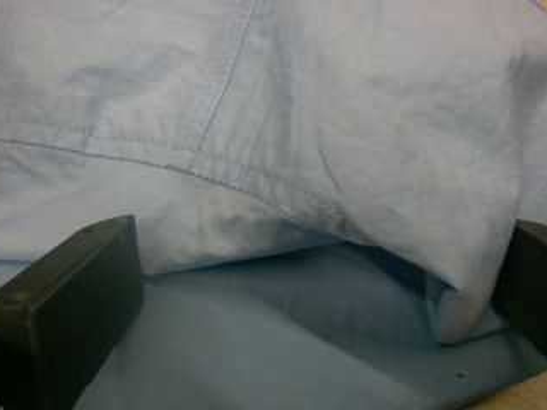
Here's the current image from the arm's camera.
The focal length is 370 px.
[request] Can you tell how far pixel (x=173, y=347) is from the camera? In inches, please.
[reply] Approx. 3.3 inches.
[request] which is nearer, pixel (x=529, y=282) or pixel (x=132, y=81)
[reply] Pixel (x=529, y=282).
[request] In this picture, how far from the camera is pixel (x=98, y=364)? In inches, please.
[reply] Approx. 2.8 inches.
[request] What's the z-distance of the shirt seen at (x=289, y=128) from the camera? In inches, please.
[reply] Approx. 3.3 inches.
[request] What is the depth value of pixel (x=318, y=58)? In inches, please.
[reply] Approx. 3.3 inches.
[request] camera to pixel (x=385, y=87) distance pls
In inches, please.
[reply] Approx. 3.1 inches.
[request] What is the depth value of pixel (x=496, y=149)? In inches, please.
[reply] Approx. 3.1 inches.
